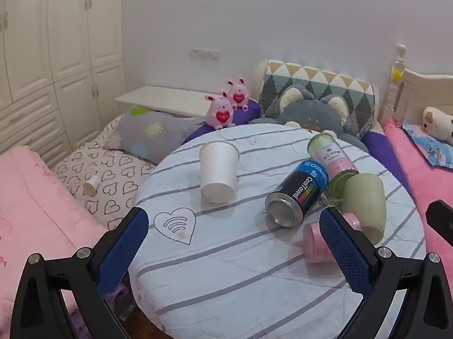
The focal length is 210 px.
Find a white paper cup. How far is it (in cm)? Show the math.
Position in the image: (219, 156)
Edges: (219, 140), (219, 203)
Size in pixels = 203 - 140 = 63 px
Actual size ~ 10.4 cm
Distance = focal length * actual size / size in pixels = 210 * 10.4 / 63 = 34.7 cm
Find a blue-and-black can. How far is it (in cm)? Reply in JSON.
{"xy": [290, 201], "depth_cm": 26.0}
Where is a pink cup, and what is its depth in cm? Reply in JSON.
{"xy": [316, 250], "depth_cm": 21.5}
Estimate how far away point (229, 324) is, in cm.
16.1
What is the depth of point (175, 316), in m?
0.166
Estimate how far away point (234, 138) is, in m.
0.494
